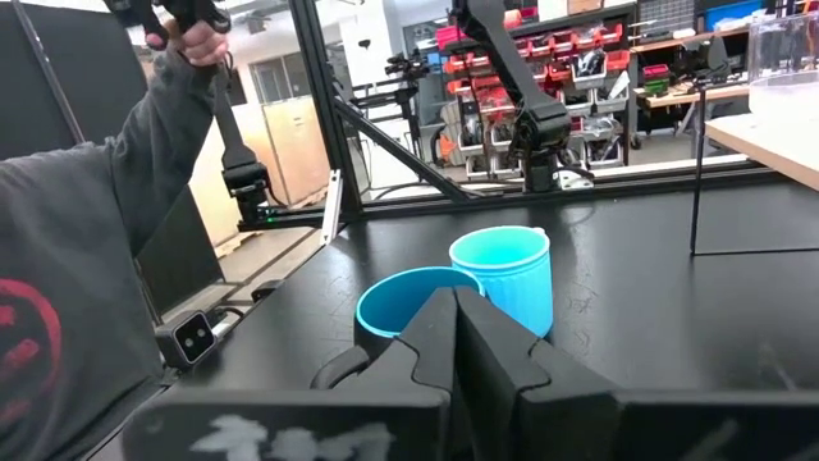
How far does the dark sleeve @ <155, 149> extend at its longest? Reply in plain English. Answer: Measured end to end, the dark sleeve @ <155, 149> is approximately 0.20 m.
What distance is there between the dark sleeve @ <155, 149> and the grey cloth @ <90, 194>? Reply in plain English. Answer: The direct distance between the dark sleeve @ <155, 149> and the grey cloth @ <90, 194> works out to 0.09 m.
